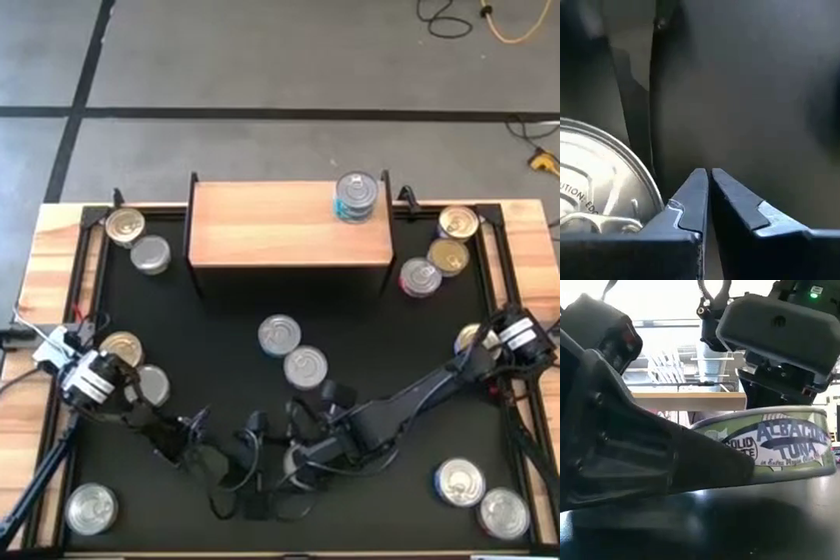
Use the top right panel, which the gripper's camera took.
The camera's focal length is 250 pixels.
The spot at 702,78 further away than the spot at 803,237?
Yep.
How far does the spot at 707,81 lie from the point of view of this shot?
Around 5.3 inches.
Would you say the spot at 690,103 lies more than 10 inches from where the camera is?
Nope.
